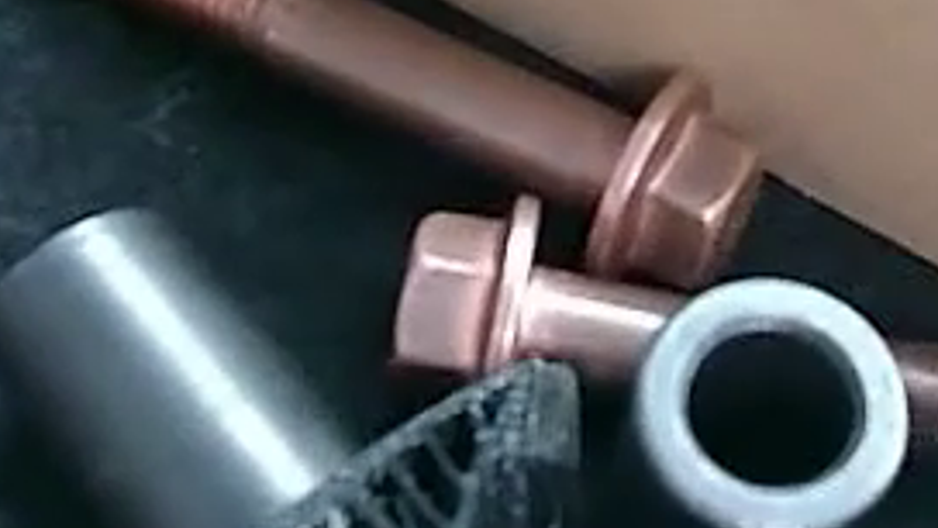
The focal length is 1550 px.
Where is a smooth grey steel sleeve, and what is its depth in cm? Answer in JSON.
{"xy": [187, 426], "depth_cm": 11.4}
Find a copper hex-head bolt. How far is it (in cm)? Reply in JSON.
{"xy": [663, 177], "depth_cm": 13.5}
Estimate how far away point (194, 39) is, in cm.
14.8
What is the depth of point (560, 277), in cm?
13.2
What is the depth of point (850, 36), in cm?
12.4
